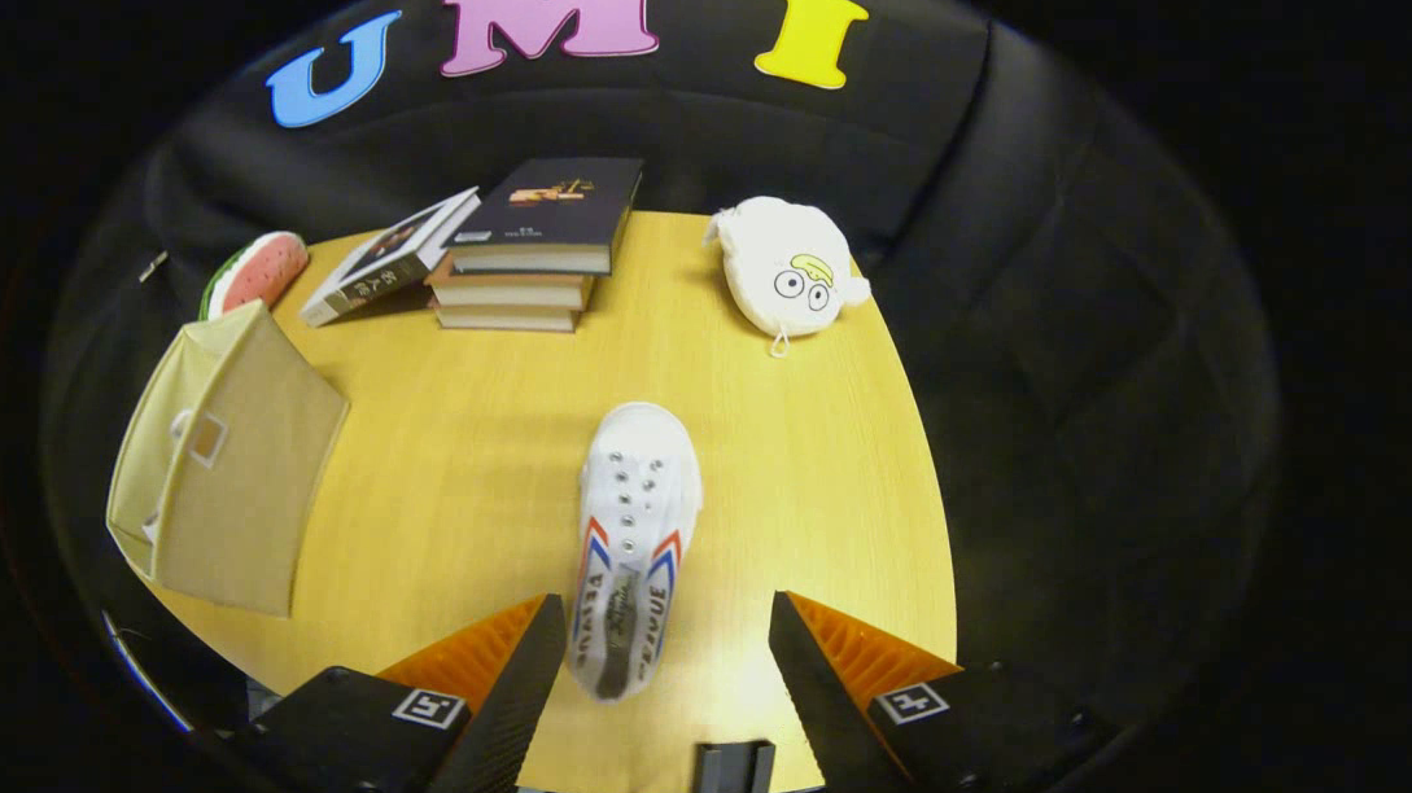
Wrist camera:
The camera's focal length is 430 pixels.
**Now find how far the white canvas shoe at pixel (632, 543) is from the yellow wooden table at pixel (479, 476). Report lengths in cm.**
16.4 centimeters

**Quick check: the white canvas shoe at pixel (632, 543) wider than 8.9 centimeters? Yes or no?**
No

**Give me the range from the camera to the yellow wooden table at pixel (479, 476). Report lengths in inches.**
13.5 inches

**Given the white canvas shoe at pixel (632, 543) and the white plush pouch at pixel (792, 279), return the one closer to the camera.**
The white canvas shoe

